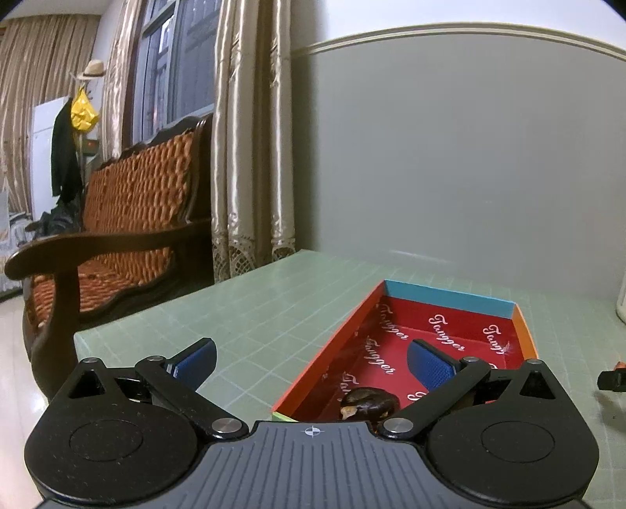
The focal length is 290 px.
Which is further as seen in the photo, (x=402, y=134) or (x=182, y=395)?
(x=402, y=134)

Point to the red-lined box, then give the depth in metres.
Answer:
(520,333), 0.229 metres

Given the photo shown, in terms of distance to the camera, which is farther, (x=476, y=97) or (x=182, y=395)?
(x=476, y=97)

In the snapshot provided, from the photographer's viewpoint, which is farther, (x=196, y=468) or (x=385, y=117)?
(x=385, y=117)

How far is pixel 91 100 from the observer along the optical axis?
151.8cm

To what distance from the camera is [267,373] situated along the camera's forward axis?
26.0 centimetres

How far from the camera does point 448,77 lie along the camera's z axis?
0.458 meters

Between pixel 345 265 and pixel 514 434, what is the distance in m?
0.536

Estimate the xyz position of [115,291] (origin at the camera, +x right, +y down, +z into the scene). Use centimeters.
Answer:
(-65.0, 7.0, 80.6)

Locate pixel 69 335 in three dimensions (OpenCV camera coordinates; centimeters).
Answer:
(-54.6, 14.8, 47.5)

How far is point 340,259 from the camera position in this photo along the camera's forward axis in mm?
622

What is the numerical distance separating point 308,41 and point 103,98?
67.63 inches

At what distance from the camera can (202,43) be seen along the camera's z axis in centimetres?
109.8

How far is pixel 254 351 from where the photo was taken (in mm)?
294

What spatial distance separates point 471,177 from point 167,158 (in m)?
0.873

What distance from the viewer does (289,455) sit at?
0.051 metres

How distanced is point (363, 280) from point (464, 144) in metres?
0.342

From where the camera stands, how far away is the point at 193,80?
3.814ft
